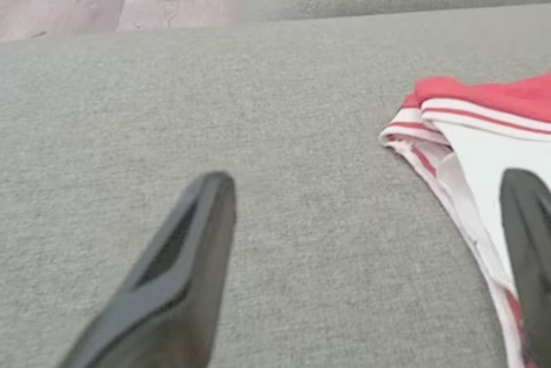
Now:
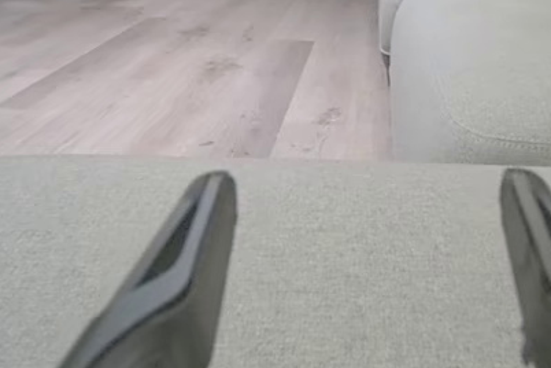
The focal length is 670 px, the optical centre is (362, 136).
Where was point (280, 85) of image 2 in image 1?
out of view
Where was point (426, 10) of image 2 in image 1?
out of view
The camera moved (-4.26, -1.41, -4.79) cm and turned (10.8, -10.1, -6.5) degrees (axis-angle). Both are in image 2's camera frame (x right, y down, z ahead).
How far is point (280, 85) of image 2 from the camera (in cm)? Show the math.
Match in image 1: out of view, so can't triangulate
Depth ≈ 191.4 cm
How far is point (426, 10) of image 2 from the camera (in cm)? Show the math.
Match in image 1: out of view, so can't triangulate
Depth ≈ 129.2 cm
